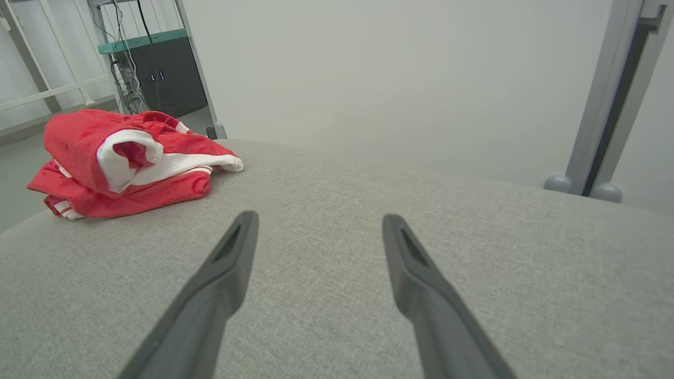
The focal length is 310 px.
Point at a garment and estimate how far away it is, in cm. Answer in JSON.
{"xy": [120, 162], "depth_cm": 28.9}
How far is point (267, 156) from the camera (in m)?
0.460
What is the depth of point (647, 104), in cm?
41.9
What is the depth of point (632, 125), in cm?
44.2
